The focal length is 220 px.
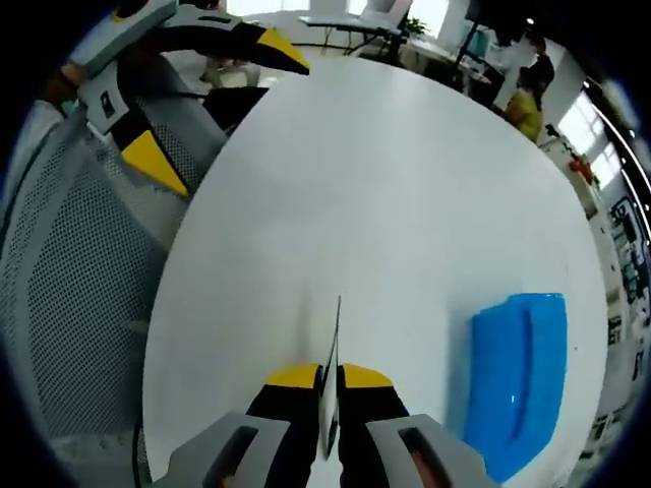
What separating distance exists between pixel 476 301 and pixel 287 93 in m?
0.36

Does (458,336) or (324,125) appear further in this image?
(324,125)

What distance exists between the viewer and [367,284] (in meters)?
0.15

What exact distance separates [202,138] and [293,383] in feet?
0.78

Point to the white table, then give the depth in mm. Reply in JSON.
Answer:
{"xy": [387, 203], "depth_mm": 184}

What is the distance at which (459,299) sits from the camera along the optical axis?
0.16 meters

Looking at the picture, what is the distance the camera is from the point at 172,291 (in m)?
0.13

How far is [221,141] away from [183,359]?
0.22 m

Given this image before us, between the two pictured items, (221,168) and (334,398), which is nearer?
(334,398)

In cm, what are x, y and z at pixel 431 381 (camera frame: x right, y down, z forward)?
(7.9, 9.3, 13.2)

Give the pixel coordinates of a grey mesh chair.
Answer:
(71, 284)

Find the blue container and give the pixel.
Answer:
[517,371]

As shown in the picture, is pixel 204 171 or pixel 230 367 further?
pixel 204 171

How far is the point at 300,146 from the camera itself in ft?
0.66

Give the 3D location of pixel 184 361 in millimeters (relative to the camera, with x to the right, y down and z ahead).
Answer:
(-104, 74, 117)

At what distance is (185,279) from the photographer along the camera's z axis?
0.14 m

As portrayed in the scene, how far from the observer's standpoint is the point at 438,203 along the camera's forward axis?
194mm

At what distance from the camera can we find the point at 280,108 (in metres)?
0.23

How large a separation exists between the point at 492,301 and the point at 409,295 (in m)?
0.10

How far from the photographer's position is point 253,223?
0.533 feet
